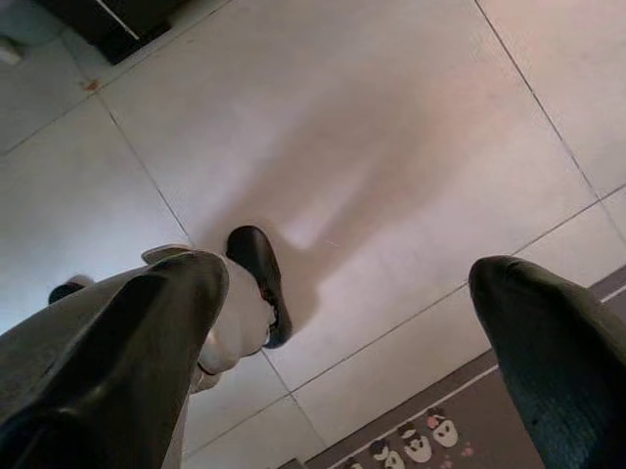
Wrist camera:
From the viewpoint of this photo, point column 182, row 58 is 606 millimetres away.
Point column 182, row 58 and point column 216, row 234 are 278 millimetres apart.
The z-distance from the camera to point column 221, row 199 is 623 millimetres.
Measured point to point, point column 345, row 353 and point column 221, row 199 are 317 millimetres apart.
